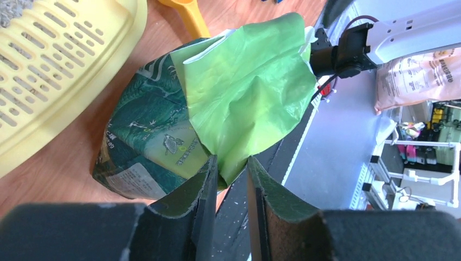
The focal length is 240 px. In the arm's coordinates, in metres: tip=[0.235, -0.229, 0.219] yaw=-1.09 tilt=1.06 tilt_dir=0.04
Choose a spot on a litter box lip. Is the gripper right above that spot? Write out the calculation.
Litter box lip: pixel (19, 149)
Going straight down, the gripper lands at: (232, 160)
Error right in the picture ≈ -0.111 m
Error up in the picture ≈ 0.003 m
Picture right, in the arm's axes = (cos(yaw), sin(yaw)) = (cos(-1.09), sin(-1.09)) = (0.462, -0.887)
Picture up, in the arm's axes = (-sin(yaw), cos(yaw)) = (0.887, 0.462)
Move = error right × picture right + error up × picture up = -0.111 × (0.462, -0.887) + 0.003 × (0.887, 0.462) = (-0.049, 0.100) m
New position = tip + move = (0.235, -0.229) + (-0.049, 0.100) = (0.186, -0.129) m
Distance to move = √((-0.049)² + 0.100²) = 0.111 m
Lined up (within 0.02 m)? 0.111 ≥ 0.02, so no
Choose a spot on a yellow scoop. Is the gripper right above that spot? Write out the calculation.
Yellow scoop: pixel (191, 23)
Going straight down, the gripper lands at: (232, 160)
Error right in the picture ≈ 0.058 m, after correcting for the viewing angle (in raw pixels, the point is left of the landing spot)
Error up in the picture ≈ 0.173 m
Picture right, in the arm's axes = (cos(yaw), sin(yaw)) = (cos(-1.09), sin(-1.09)) = (0.462, -0.887)
Picture up, in the arm's axes = (-sin(yaw), cos(yaw)) = (0.887, 0.462)
Move = error right × picture right + error up × picture up = 0.058 × (0.462, -0.887) + 0.173 × (0.887, 0.462) = (0.180, 0.028) m
New position = tip + move = (0.235, -0.229) + (0.180, 0.028) = (0.415, -0.201) m
Distance to move = √(0.180² + 0.028²) = 0.182 m
Lined up (within 0.02 m)? 0.182 ≥ 0.02, so no
